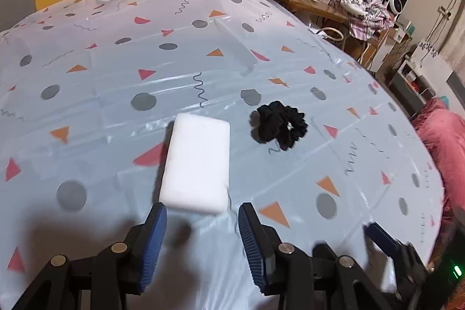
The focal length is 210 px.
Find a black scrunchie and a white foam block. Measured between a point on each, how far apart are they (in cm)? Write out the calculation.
Black scrunchie: pixel (281, 122), depth: about 21.7 cm
White foam block: pixel (196, 176), depth: about 17.9 cm
Difference in the image plane: about 10.7 cm
Depth difference = 21.7 - 17.9 = 3.8 cm
Total distance = sqrt(difference in the image plane^2 + depth difference^2) = sqrt(10.7^2 + 3.8^2) = 11.4 cm
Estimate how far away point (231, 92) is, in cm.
27.0
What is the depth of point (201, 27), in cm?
35.4
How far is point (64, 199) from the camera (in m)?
0.16
